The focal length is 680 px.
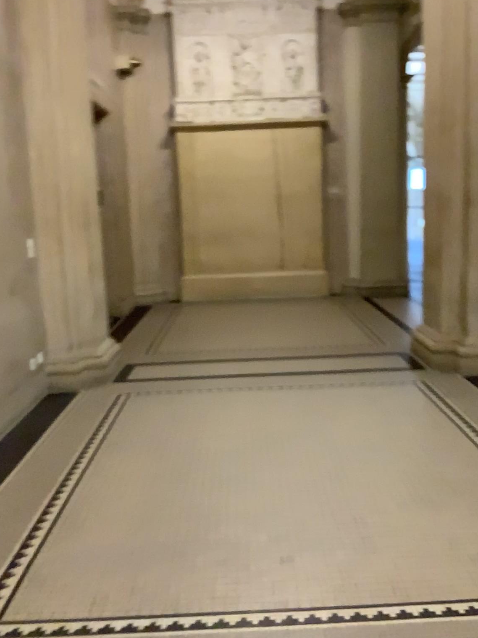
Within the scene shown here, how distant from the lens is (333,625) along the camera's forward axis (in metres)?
2.34

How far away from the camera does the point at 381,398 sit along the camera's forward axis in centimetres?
489

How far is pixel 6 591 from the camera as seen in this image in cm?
266

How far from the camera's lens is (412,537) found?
2886 millimetres

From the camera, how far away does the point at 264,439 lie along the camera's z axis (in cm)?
416

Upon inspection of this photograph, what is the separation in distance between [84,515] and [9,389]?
1.71 m

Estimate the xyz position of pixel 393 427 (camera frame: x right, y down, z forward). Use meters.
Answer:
(0.97, 0.68, 4.28)

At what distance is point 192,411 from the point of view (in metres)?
4.77

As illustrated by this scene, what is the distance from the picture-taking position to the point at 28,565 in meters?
2.83

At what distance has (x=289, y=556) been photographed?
279 cm

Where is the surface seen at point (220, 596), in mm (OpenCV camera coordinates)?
(-68, 1021, 2535)

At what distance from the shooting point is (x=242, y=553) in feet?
9.31

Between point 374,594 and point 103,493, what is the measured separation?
60.9 inches

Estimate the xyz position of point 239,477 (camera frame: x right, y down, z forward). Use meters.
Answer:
(0.00, 0.83, 3.61)
